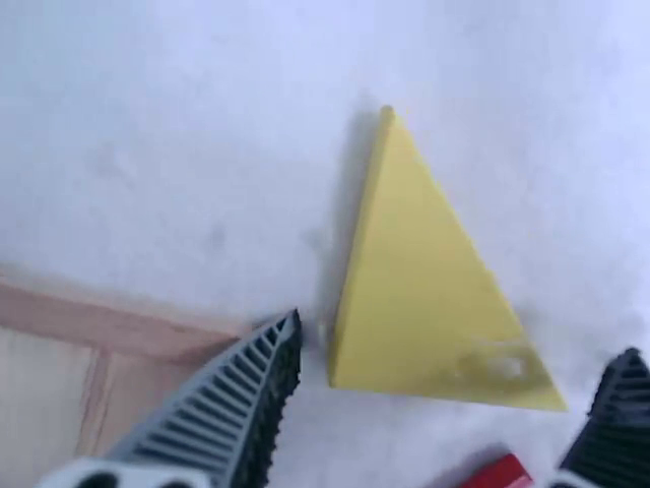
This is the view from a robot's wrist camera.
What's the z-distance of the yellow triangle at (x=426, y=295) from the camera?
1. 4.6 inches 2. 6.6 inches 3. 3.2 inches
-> 1
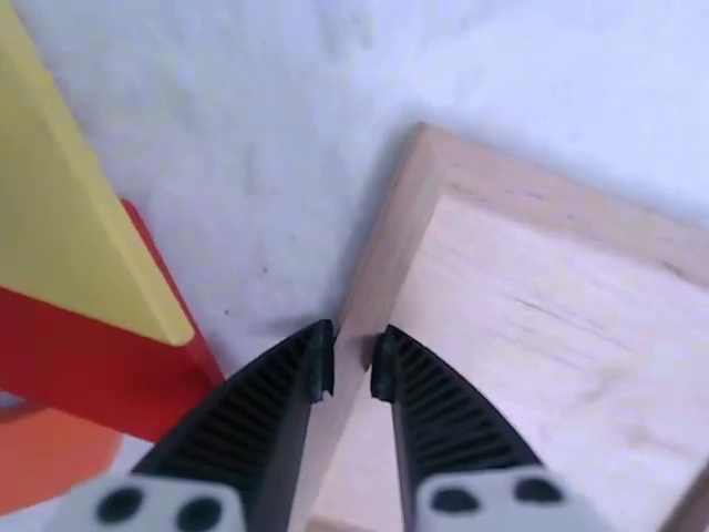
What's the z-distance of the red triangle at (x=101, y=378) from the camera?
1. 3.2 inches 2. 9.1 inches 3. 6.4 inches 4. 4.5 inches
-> 4
